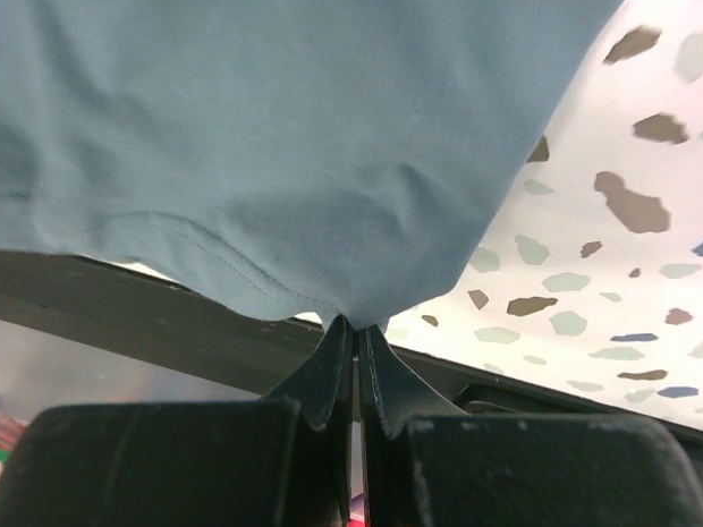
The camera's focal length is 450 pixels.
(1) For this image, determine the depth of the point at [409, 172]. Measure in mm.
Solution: Approximately 130 mm.
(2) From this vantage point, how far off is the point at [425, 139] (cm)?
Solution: Approximately 12.1 cm.
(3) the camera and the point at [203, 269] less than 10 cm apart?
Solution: No.
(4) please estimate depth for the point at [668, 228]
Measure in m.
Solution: Approximately 0.131 m.
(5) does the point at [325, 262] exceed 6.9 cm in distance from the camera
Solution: Yes.
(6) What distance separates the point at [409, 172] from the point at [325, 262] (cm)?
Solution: Approximately 4.1 cm.
